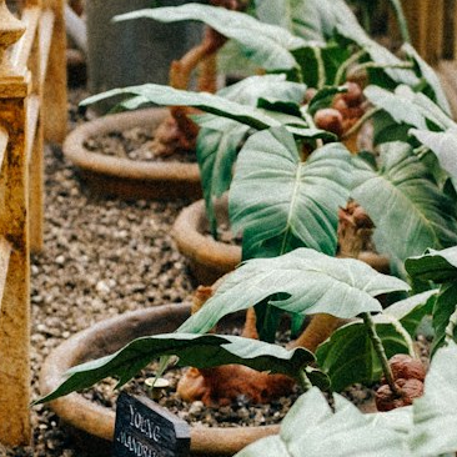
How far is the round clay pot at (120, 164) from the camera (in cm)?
416.0
